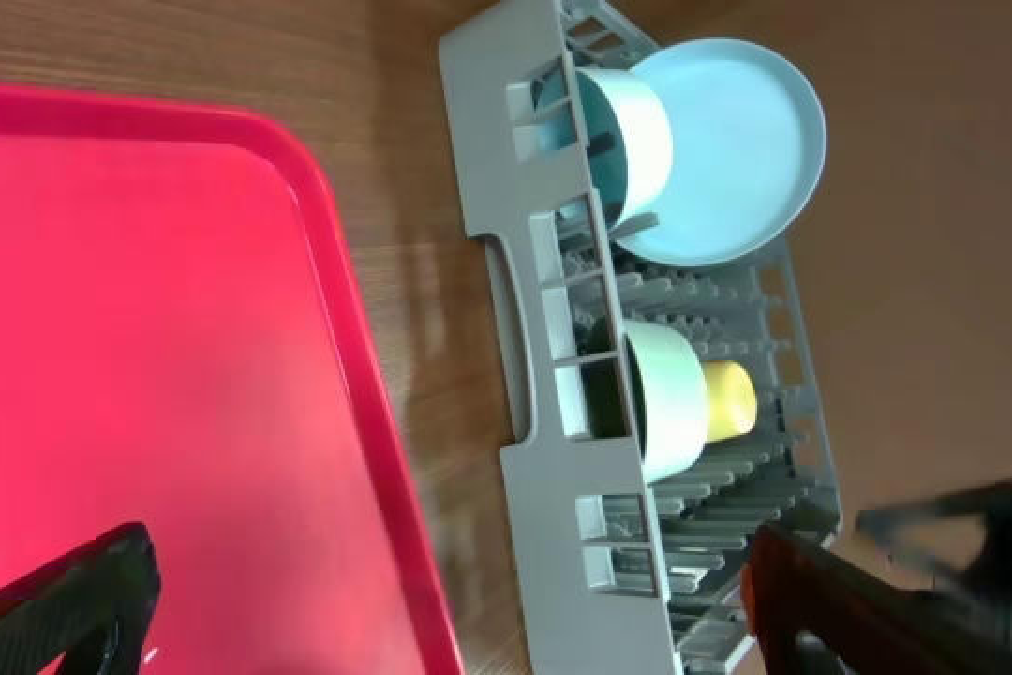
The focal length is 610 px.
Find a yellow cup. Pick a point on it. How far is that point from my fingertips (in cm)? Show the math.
Where the fingertips would meet: at (449, 554), depth ≈ 9.5 cm
Yellow cup: at (728, 392), depth ≈ 46.2 cm
Forward = object depth − fingertip depth = 46.2 − 9.5 = 36.7 cm
Right of the fingertips ≈ 20.8 cm
Down from the fingertips ≈ 0.7 cm
Straight-line distance = √(forward² + right² + down²) = √(36.7² + 20.8² + 0.7²) = 42.2 cm
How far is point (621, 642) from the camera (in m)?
0.377
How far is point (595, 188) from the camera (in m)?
0.382
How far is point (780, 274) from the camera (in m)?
0.738
